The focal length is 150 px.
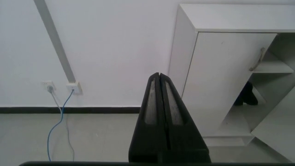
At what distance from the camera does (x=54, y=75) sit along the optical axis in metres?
0.907

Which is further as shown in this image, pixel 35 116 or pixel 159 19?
pixel 35 116

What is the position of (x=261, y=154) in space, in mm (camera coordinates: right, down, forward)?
(748, 454, 981)

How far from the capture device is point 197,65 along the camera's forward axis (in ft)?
1.671

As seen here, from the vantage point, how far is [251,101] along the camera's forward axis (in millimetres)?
794

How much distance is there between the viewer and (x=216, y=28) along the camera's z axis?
0.422 metres

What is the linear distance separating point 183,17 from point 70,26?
512mm

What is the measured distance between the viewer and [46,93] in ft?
3.328

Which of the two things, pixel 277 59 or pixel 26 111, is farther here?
pixel 26 111

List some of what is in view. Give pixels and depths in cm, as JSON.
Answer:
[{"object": "open shelf", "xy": [276, 69], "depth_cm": 66.1}]

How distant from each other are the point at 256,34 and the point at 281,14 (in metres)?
0.222

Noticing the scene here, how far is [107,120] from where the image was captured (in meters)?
1.122

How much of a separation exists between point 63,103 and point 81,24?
2.105ft

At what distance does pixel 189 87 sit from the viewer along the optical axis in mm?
582

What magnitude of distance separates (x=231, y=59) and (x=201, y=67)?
104mm

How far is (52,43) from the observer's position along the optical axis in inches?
28.75

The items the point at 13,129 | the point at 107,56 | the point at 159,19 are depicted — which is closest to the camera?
the point at 159,19

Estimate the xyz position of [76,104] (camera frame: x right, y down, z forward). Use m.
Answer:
(-0.511, 0.144, 1.092)
